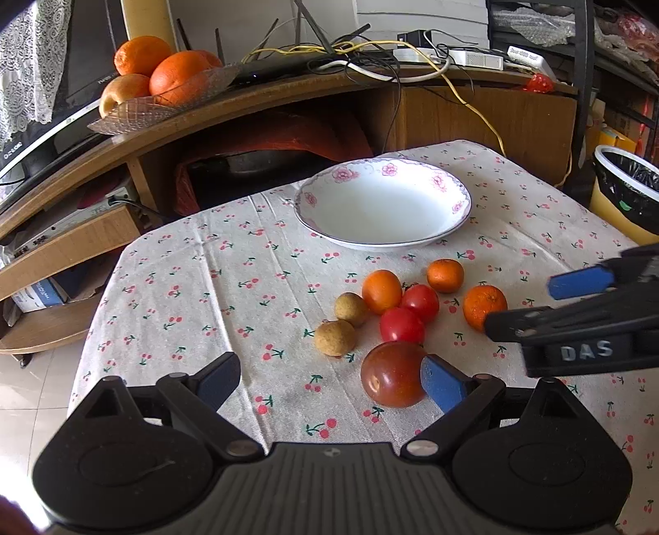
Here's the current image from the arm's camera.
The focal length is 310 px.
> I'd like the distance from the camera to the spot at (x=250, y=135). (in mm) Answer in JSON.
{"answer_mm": 441}
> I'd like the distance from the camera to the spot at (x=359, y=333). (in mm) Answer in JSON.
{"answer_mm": 218}
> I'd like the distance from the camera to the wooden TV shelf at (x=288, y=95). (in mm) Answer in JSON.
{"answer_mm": 340}
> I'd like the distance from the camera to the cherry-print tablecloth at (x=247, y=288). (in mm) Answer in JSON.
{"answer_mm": 266}
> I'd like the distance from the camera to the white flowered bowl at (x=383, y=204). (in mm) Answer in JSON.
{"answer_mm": 332}
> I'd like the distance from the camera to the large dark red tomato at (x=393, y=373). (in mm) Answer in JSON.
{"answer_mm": 158}
